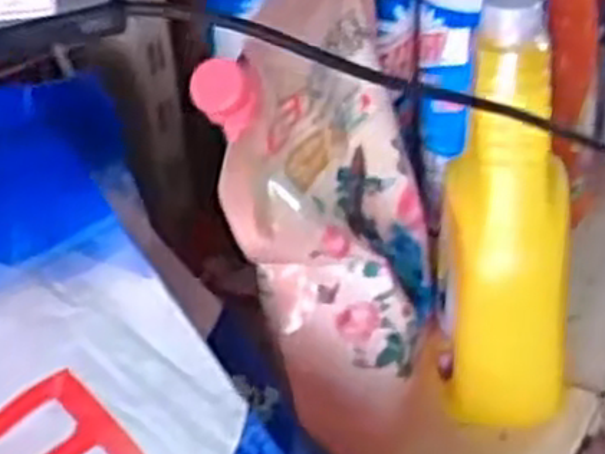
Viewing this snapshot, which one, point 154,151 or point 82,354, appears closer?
point 82,354

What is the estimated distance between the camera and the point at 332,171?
548 mm

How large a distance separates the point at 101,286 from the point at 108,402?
0.057 meters

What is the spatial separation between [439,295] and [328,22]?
0.523 ft

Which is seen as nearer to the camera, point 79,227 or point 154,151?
point 79,227

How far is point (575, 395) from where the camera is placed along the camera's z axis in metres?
0.591

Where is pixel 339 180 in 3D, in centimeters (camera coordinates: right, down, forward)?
(2.0, -2.5, 55.3)

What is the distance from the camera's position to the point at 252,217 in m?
0.477

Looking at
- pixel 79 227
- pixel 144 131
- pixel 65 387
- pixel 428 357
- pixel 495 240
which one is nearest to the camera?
pixel 65 387

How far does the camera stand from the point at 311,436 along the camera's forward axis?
513 millimetres

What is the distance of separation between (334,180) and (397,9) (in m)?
0.129

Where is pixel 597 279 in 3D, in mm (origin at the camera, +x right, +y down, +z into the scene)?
(198, 35, 688)

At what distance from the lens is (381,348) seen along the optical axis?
21.11 inches

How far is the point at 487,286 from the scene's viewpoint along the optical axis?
1.706ft

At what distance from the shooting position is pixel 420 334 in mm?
560

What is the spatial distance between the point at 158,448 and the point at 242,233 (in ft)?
0.378

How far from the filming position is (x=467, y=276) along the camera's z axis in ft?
1.724

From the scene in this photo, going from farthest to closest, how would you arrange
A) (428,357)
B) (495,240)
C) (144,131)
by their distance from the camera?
(144,131) > (428,357) > (495,240)

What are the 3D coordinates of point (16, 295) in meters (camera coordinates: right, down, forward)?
(-0.114, 0.027, 0.426)

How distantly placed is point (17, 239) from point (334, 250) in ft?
0.492

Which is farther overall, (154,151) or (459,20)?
(154,151)

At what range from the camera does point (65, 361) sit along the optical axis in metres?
0.415

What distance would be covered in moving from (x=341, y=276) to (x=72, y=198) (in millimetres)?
142
